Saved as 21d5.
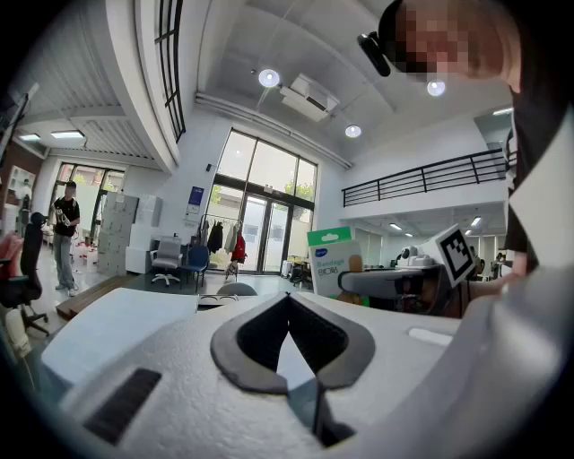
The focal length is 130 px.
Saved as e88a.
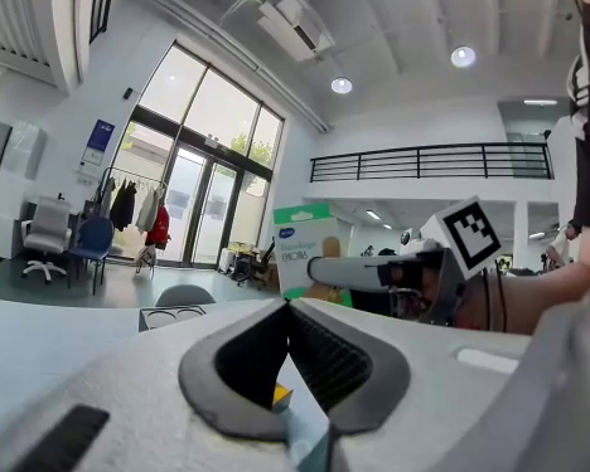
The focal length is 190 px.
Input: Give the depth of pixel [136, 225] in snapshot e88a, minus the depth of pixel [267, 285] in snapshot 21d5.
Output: -0.96 m
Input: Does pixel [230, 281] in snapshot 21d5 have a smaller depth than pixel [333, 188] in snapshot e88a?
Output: yes
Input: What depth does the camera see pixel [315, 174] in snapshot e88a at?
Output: ~5.60 m
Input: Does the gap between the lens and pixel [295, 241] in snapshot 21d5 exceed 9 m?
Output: no
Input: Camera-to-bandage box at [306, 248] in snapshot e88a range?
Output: ~0.21 m
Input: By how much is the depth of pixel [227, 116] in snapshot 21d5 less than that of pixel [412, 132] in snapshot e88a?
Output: 0.55 m
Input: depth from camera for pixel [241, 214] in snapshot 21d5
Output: ~3.76 m
